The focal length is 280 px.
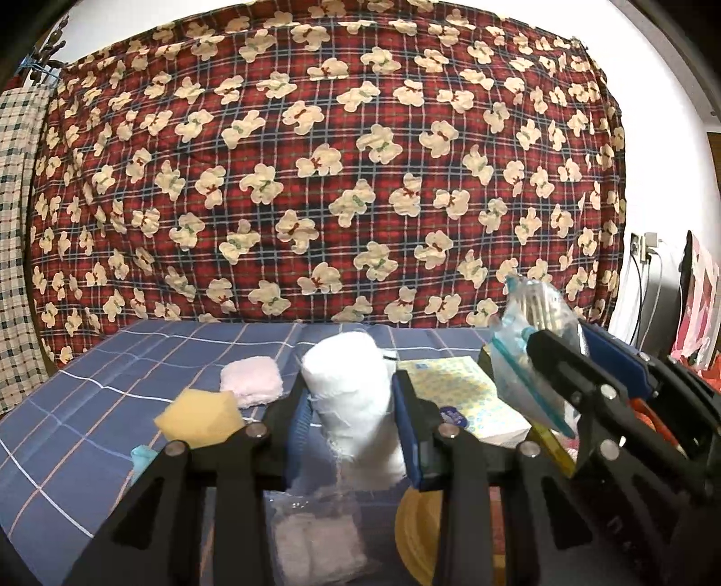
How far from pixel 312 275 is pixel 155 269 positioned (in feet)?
1.085

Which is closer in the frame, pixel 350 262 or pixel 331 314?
pixel 350 262

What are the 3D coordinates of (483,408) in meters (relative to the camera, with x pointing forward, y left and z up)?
(0.196, -0.106, -0.081)

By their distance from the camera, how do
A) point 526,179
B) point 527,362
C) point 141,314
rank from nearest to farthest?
1. point 527,362
2. point 526,179
3. point 141,314

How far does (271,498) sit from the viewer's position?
162 mm

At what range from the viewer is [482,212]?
0.462m

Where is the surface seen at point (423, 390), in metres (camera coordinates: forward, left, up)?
(0.226, -0.061, -0.071)

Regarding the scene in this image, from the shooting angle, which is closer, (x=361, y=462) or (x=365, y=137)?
(x=361, y=462)

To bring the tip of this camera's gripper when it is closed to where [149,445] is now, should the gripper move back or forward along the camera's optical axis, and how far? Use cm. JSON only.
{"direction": "forward", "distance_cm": 5.1}

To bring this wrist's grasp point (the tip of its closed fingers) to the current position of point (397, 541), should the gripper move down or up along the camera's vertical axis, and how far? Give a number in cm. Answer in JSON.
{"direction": "down", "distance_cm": 9.4}

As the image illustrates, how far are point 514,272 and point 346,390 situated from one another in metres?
0.554

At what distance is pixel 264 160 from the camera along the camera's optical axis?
398 millimetres

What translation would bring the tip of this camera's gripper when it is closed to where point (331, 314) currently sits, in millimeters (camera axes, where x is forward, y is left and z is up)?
(378, 38, 23)

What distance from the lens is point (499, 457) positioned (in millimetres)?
67

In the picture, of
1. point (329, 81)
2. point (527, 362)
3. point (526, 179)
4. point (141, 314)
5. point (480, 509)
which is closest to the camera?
point (480, 509)

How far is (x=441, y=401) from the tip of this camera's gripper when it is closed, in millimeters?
115

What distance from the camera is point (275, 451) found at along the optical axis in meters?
0.071

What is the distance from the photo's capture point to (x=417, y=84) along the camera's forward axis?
37.8cm

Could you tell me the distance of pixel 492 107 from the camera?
379 mm

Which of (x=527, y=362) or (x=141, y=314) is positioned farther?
(x=141, y=314)

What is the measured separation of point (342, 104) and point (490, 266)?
41.8 centimetres

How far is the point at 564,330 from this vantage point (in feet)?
0.351

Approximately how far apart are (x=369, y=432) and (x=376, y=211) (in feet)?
1.320

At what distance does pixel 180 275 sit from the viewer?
0.454 m

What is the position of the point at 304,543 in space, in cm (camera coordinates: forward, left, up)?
(12.1, 2.9, -14.3)

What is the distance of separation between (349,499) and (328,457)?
0.049 metres

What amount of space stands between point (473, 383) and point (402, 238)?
0.303 meters
